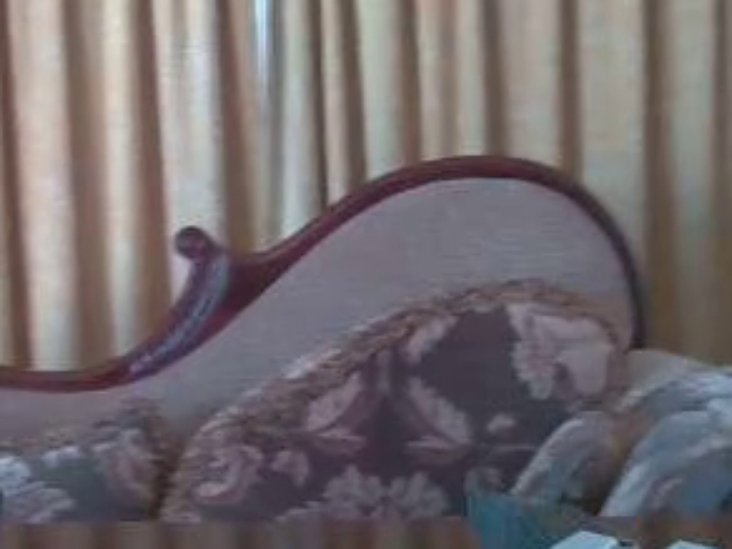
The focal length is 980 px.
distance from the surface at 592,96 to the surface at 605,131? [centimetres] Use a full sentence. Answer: The straight-line distance between the surface at 592,96 and the surface at 605,131 is 9 cm.
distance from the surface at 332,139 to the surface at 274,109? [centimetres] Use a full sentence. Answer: The straight-line distance between the surface at 332,139 and the surface at 274,109 is 16 cm.
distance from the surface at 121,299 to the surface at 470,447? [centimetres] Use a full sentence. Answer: The straight-line distance between the surface at 121,299 and the surface at 470,447 is 111 cm.
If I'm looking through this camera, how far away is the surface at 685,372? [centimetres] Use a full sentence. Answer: From the lens, the surface at 685,372 is about 161 cm away.
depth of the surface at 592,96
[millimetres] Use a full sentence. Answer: Relative to the camera, the surface at 592,96 sits at a depth of 2441 mm.
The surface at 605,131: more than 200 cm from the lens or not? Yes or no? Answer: yes
